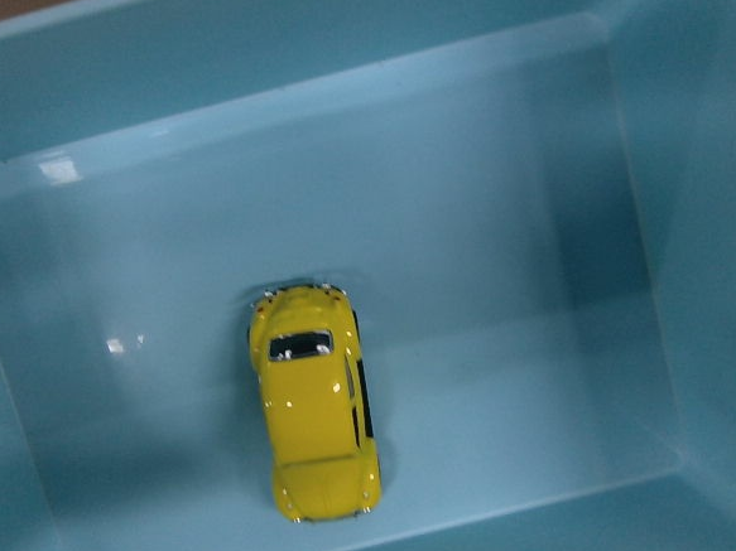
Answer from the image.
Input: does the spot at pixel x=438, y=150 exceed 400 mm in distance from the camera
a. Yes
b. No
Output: b.
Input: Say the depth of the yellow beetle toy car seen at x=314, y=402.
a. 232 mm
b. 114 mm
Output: a.
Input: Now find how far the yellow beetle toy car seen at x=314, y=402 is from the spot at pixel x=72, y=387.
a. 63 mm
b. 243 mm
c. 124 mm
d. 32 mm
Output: c.
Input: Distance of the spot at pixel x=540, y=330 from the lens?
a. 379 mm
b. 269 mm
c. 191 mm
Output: b.
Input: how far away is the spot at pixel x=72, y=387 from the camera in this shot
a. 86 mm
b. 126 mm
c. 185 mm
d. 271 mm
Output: d.
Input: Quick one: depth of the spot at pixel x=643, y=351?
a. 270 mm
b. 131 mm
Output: a.
